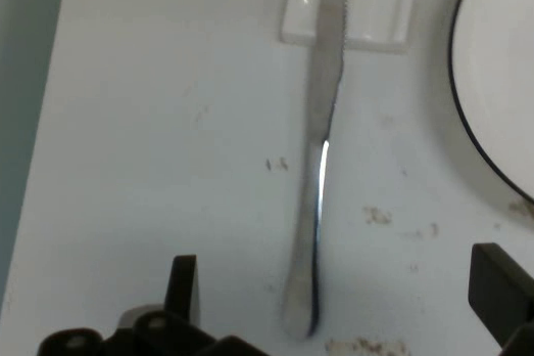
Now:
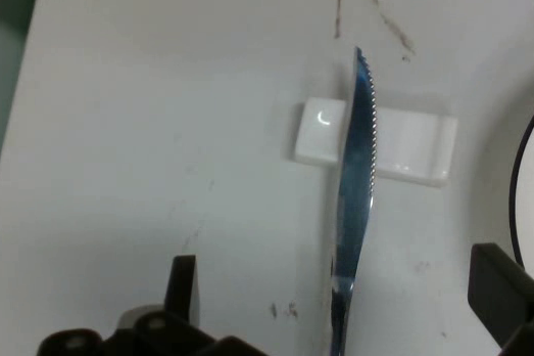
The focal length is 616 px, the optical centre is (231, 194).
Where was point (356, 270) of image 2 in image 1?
[332, 128]
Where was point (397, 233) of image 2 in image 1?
[366, 95]
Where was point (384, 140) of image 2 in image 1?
[354, 15]
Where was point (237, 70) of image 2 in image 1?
out of view
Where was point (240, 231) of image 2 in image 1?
[237, 104]
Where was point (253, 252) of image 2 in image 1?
[248, 120]
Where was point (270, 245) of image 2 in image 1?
[261, 113]
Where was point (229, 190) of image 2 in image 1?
[228, 72]
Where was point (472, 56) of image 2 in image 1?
out of view
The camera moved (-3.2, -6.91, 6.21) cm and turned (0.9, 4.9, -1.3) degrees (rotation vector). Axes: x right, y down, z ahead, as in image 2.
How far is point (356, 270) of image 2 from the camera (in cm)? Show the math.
In image 1: (332, 128)
Lens distortion: small
With the camera's turn undone = (332, 128) rotated by (-0.9, -4.9, 1.3) degrees = (280, 140)
Shift in y = 140 - 270 = -130 px
Pixels from centre = 140 - 194 = -54 px
Depth = (focal length * move down - pixels from centre * move ahead) / shift = (616 * (-6.91) - (-54) * 6.21) / (-130) = (-4256.56 - (-335.34)) / (-130) = -3921.22 / (-130) = 30.2 cm
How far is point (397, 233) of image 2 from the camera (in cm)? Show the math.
In image 1: (366, 95)
Lens distortion: small
With the camera's turn undone = (366, 95) rotated by (-0.9, -4.9, 1.3) degrees = (313, 109)
Shift in y = 109 - 233 = -124 px
Pixels from centre = 109 - 194 = -85 px
Depth = (focal length * move down - pixels from centre * move ahead) / shift = (616 * (-6.91) - (-85) * 6.21) / (-124) = (-4256.56 - (-527.85)) / (-124) = -3728.71 / (-124) = 30.1 cm
